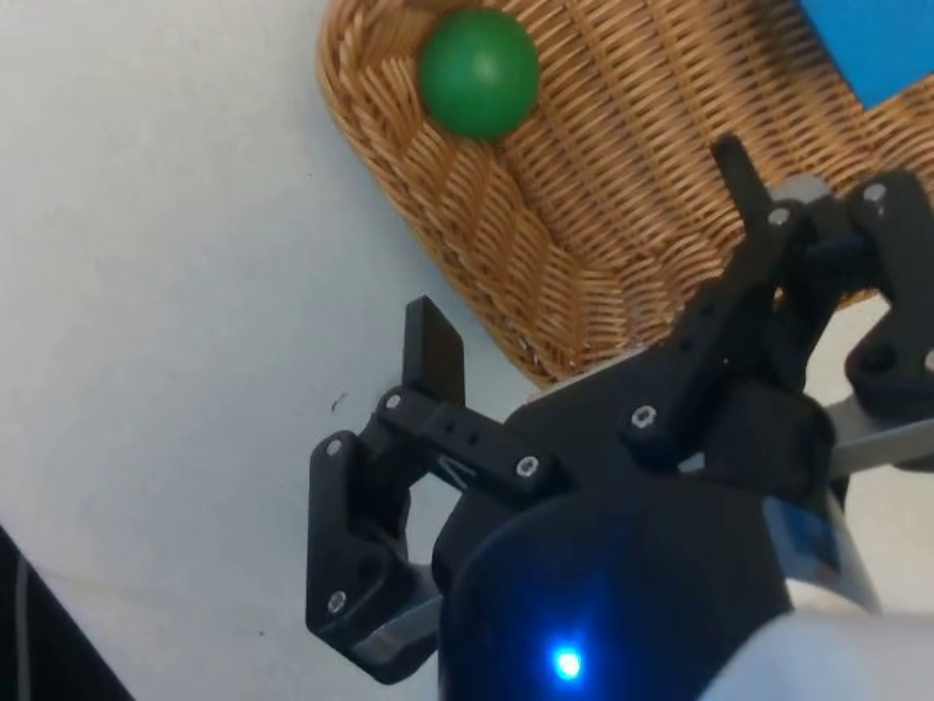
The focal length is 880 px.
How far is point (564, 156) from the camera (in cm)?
36.0
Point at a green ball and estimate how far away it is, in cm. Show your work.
Pixel: (477, 73)
Endpoints: (419, 71), (539, 77)
Size in pixels = √((539 − 419)² + (77 − 71)²) = 120 px
Physical size ≈ 4.3 cm
Depth = focal length × physical size ÷ size in pixels = 880 × 4.3 ÷ 120 = 31.5 cm
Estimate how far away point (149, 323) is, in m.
0.44
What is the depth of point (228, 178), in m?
0.39
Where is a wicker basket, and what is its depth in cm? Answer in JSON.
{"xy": [615, 257], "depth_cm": 38.7}
